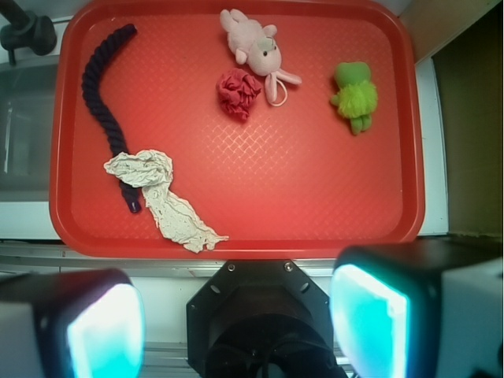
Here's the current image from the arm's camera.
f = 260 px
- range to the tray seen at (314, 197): 29 cm
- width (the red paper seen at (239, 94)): 4 cm
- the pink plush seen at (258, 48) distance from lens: 27 cm
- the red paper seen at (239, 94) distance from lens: 26 cm
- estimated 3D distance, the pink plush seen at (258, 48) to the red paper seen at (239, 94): 6 cm
